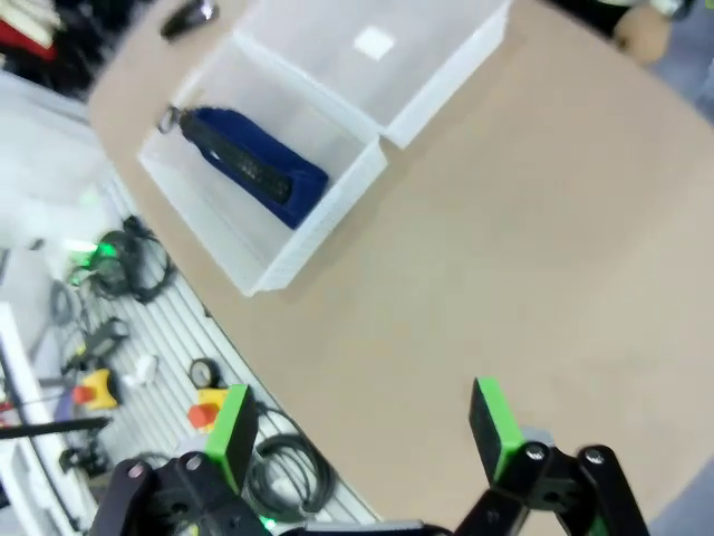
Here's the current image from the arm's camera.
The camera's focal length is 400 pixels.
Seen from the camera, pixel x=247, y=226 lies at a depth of 51 centimetres.
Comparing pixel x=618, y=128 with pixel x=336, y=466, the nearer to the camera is pixel x=618, y=128.
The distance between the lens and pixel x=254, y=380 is 66 centimetres.
